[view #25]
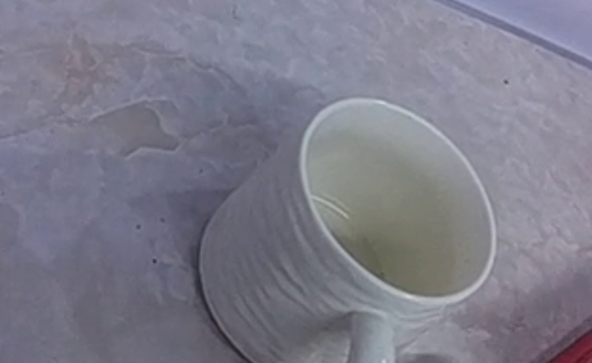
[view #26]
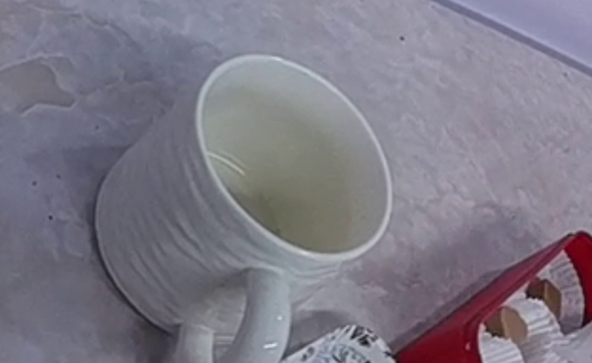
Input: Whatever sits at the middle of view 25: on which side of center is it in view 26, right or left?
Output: left
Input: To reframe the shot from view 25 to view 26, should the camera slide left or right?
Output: right
